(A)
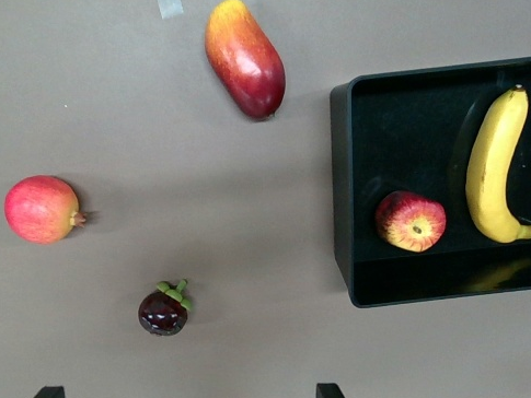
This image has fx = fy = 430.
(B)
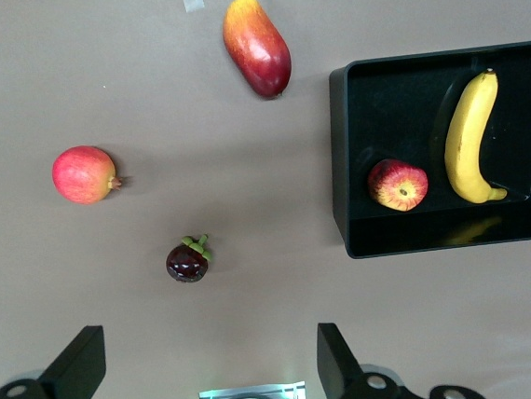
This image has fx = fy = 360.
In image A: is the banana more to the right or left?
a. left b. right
b.

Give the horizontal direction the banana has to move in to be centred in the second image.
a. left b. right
a.

